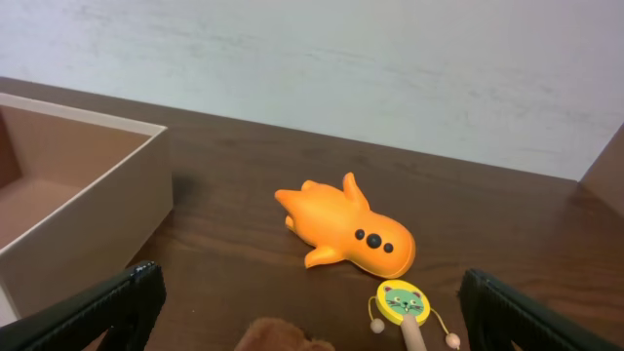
Compared with the jaws, the orange toy is off to the right.
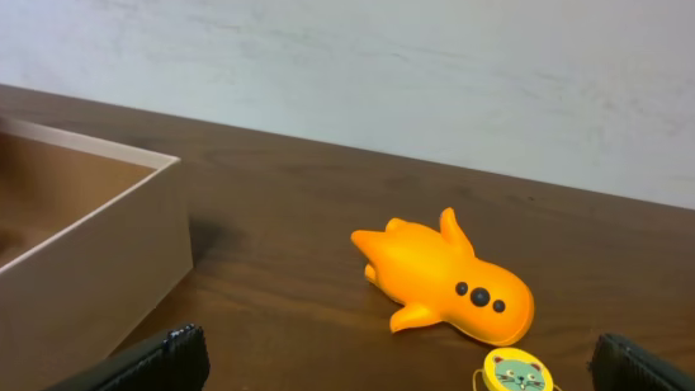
Compared with the jaws, the orange toy is off to the right.
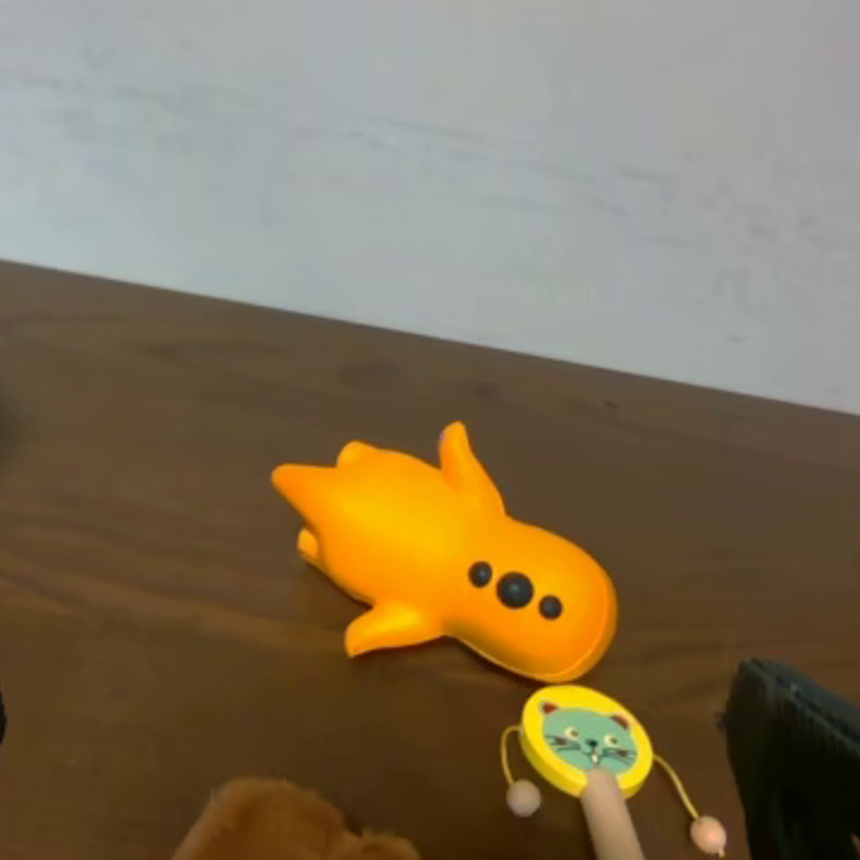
Compared with the jaws, the orange toy at <462, 572> is off to the right.
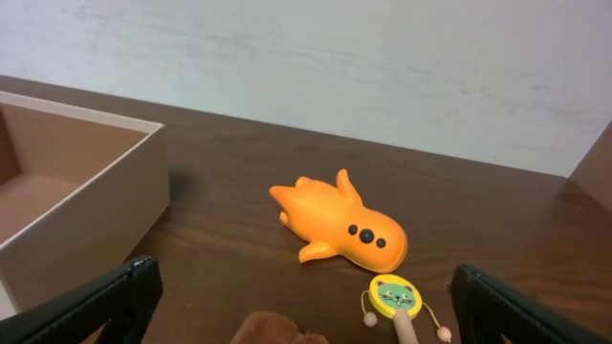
Compared with the jaws, the orange toy is off to the right.
